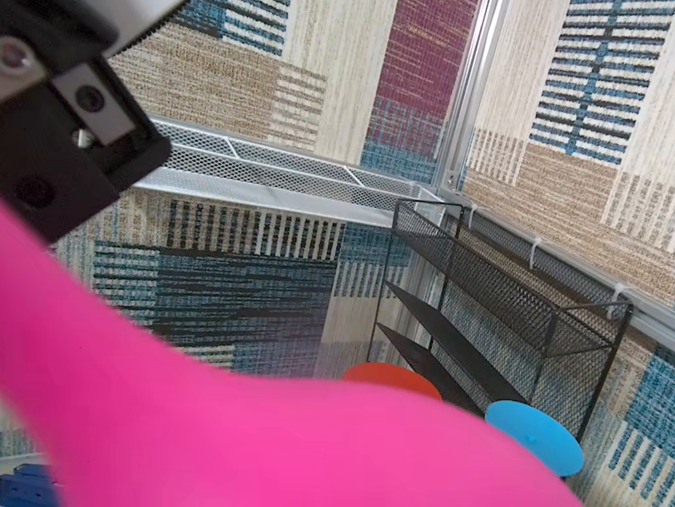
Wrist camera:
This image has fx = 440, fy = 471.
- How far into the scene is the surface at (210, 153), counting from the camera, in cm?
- That's 60.0 cm.
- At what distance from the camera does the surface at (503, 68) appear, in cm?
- The camera is 67.3 cm from the surface at (503, 68).
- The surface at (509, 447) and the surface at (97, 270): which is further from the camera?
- The surface at (97, 270) lies farther out.
